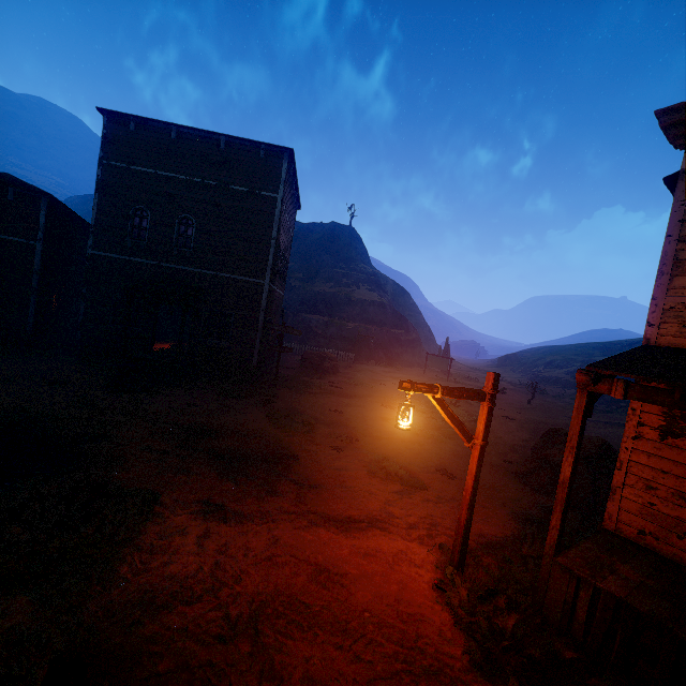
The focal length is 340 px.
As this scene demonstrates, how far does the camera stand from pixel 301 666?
3771 millimetres

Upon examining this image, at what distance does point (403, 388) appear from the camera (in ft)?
16.6

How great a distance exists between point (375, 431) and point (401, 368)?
73.1 ft

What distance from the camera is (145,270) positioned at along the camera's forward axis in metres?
15.6

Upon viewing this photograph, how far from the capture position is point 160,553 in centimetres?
505

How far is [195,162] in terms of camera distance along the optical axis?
1549 centimetres

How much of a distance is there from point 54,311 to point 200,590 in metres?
18.8

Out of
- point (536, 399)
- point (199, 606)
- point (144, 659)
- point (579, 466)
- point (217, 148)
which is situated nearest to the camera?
point (144, 659)

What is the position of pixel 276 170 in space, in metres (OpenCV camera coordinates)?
(-3.08, -7.92, 15.79)

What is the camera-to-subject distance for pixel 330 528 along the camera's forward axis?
6.34 m

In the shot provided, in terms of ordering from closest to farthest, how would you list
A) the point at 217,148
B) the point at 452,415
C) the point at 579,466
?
the point at 452,415 → the point at 579,466 → the point at 217,148

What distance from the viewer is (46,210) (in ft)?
48.8

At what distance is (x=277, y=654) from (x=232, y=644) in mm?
521

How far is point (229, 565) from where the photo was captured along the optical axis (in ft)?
16.5

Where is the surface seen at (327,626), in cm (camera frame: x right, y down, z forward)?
(-20, 356, 430)

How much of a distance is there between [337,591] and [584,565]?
11.4 ft

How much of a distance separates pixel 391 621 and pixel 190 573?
9.24 feet

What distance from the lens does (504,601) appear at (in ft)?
14.7

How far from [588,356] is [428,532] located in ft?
198

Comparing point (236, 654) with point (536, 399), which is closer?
point (236, 654)

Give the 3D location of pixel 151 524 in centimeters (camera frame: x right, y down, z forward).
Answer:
(-315, 299, 564)

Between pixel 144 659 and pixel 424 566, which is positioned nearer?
pixel 144 659

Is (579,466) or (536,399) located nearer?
(579,466)
